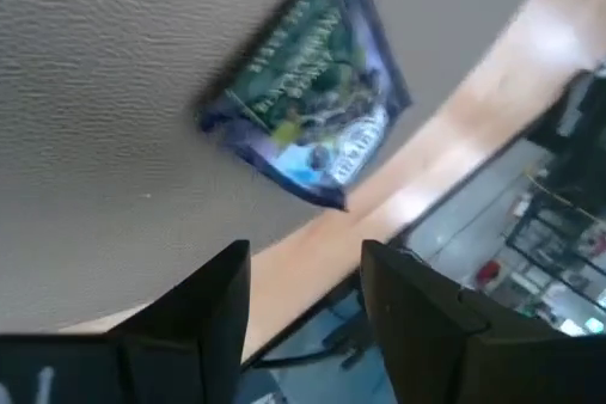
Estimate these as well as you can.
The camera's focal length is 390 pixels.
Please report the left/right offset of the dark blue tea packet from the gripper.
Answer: right 3 millimeters
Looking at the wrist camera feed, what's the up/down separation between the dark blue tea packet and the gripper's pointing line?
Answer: up 39 millimeters
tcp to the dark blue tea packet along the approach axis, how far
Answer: roughly 32 millimeters
